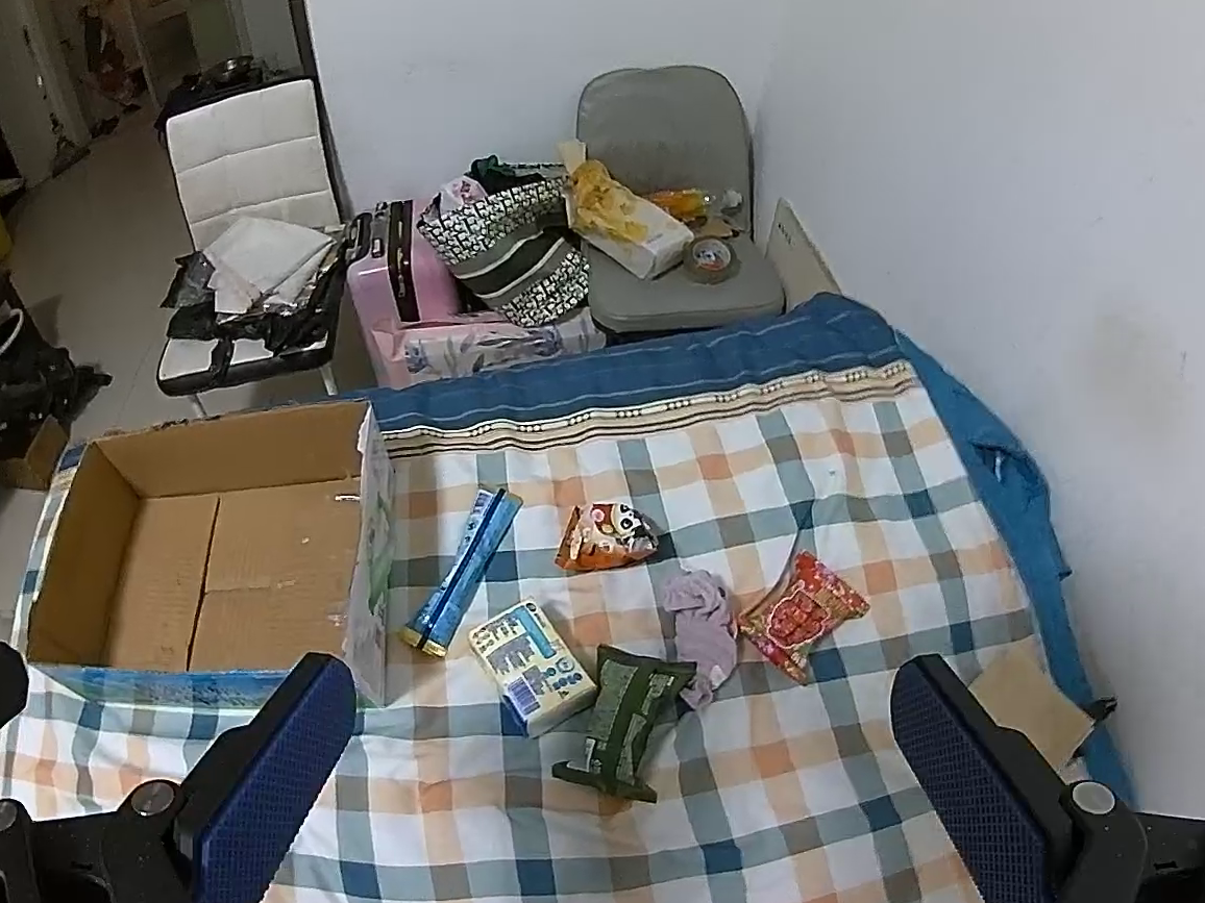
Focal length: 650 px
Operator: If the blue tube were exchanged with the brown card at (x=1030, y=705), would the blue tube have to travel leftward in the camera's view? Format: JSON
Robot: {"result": "no"}
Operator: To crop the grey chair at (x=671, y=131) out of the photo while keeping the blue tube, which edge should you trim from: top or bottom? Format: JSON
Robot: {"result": "top"}
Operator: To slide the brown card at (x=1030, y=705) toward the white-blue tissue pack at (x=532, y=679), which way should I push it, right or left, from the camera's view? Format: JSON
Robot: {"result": "left"}
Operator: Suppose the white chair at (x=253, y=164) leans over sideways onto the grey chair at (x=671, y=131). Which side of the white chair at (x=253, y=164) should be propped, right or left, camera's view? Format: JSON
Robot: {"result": "right"}
